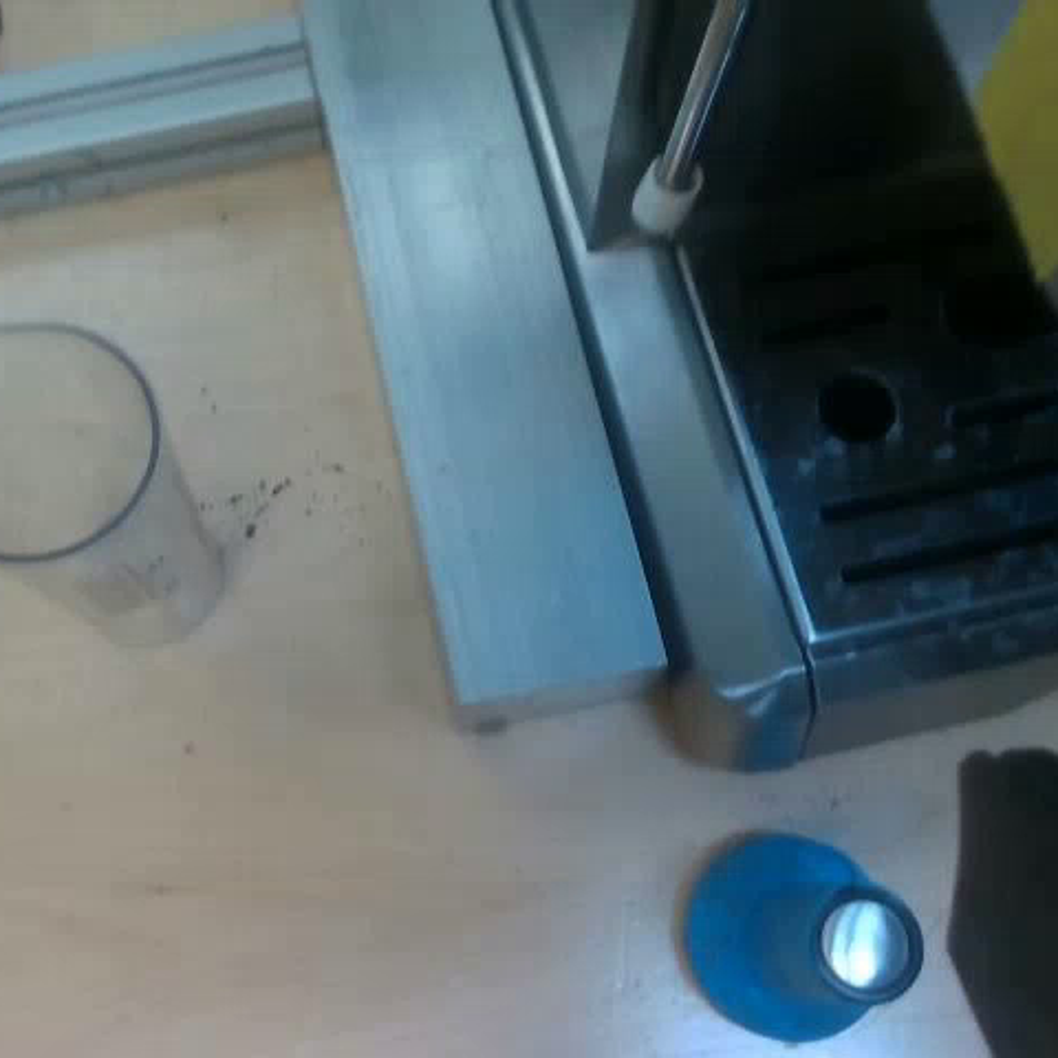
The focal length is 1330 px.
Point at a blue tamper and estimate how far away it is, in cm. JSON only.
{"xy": [799, 937], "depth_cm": 28.5}
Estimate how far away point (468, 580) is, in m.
0.32
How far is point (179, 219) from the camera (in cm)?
40.1
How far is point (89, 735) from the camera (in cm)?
36.2
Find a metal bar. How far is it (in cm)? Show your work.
Position in the image: (501, 419)
Edge pixels: (383, 369), (575, 321)
Apparent span = √((575 − 383)² + (369 − 321)²) = 198 px
Actual span ≈ 4.9 cm
Distance from the camera = focal length × actual span / apparent span = 1330 × 4.9 / 198 = 32.9 cm
